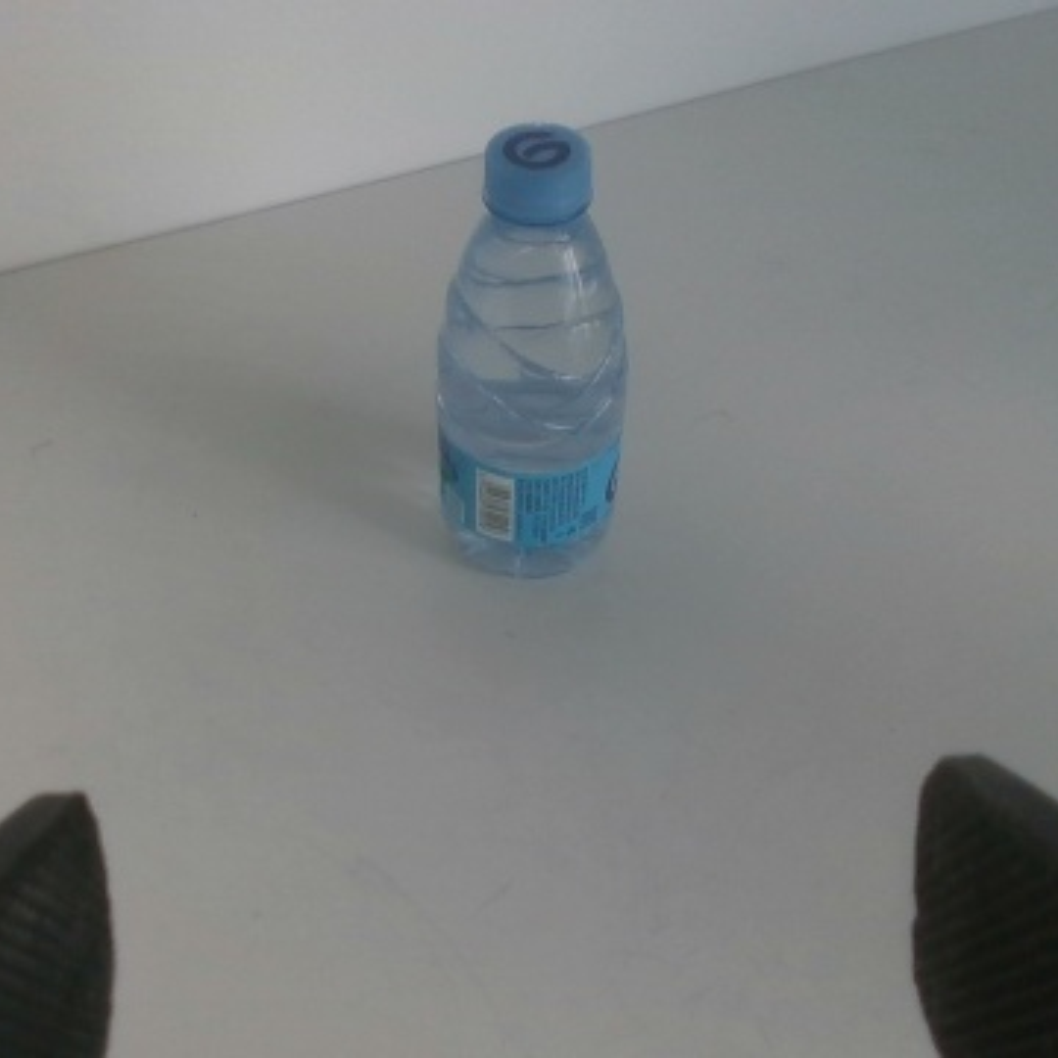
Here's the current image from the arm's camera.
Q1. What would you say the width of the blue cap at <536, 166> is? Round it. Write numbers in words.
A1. three centimetres

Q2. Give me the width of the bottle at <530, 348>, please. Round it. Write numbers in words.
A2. six centimetres

